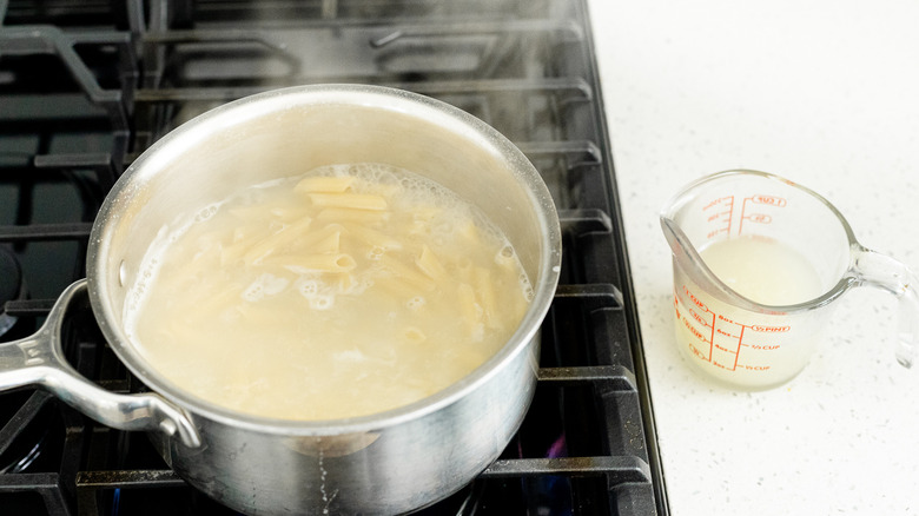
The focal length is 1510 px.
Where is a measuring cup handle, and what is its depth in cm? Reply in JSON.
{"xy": [900, 289], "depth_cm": 66.4}
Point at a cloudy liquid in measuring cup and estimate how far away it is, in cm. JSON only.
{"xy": [744, 329], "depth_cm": 67.6}
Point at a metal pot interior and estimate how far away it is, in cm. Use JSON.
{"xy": [296, 152], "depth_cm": 75.8}
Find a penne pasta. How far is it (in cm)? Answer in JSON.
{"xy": [313, 262], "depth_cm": 72.4}
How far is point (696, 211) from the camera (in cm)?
71.9
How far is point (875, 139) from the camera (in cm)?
81.2
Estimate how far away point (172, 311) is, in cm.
70.6
